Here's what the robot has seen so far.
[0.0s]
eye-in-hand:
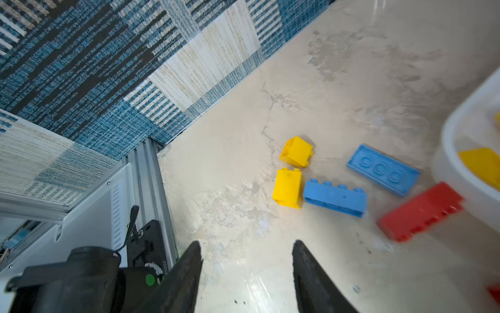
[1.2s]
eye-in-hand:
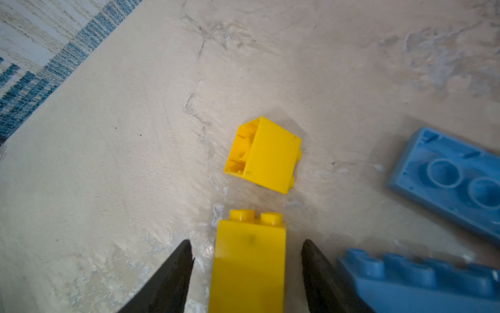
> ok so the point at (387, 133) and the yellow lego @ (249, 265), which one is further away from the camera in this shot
point at (387, 133)
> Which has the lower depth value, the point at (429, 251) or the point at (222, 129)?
point at (429, 251)
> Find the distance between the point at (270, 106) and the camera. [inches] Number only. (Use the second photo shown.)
5.0
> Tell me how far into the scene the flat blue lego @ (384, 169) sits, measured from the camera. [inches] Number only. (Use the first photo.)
8.1
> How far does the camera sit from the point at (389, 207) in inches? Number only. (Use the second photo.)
3.7
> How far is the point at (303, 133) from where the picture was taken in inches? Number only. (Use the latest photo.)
4.6
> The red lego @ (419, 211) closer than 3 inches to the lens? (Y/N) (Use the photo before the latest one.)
N
